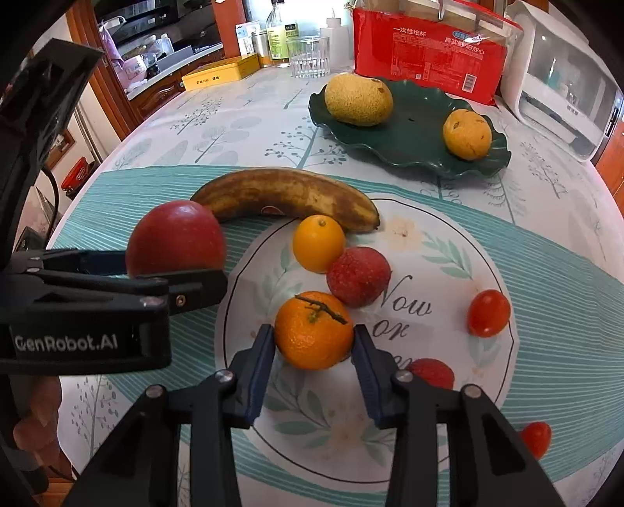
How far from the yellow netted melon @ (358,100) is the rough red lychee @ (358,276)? I'd say 7.0 in.
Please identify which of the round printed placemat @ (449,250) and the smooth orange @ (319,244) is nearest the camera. I'd say the smooth orange.
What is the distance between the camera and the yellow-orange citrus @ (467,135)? Estimated at 6.3 in.
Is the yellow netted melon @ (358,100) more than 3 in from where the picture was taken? yes
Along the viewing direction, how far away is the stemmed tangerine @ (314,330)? 4.0 in, roughly.
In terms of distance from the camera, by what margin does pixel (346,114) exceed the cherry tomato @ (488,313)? Roughly 3.7 in farther from the camera.
